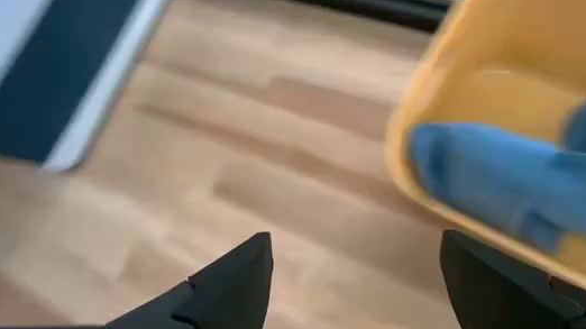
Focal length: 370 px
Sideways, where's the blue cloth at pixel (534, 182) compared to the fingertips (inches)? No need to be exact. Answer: right 4 inches
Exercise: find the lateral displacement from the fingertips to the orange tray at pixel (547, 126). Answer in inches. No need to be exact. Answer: right 6 inches
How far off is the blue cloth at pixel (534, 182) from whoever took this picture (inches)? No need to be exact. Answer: 8 inches
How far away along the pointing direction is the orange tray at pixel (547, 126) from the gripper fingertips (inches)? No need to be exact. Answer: 6 inches
